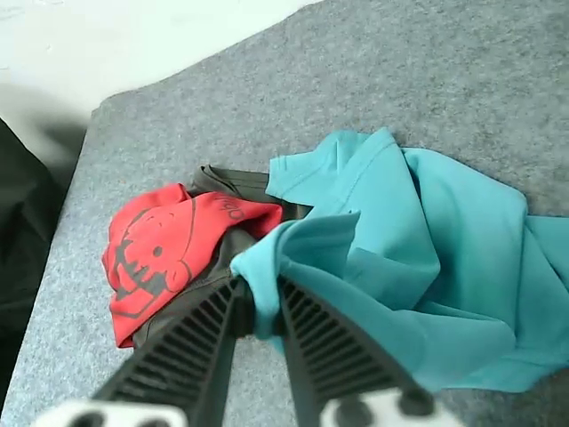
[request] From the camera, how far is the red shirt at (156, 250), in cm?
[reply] 34.2 cm
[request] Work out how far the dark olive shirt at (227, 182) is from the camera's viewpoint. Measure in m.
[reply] 0.414 m
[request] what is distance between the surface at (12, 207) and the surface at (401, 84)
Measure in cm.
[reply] 48.3 cm
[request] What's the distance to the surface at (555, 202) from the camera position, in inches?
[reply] 10.6 in
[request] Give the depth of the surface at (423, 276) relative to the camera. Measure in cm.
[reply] 23.4 cm
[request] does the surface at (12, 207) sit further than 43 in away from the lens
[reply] no
